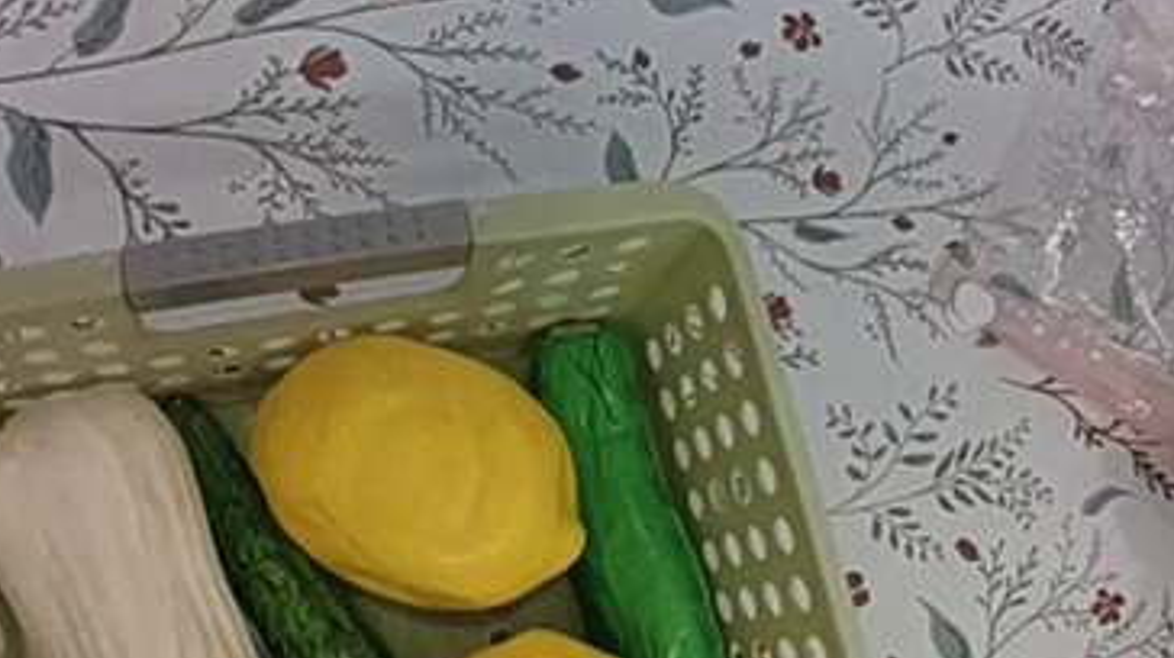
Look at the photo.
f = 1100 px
**If you cropped inward from the right edge of this photo, which would be cut off first, the cucumber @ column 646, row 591 or the yellow-green fruit @ column 411, row 469?
(A) the yellow-green fruit
(B) the cucumber**
(B)

**Suppose someone at the camera is told the cucumber is leftward of the yellow-green fruit @ column 411, row 469. Were they told the truth?
(A) yes
(B) no**
(B)

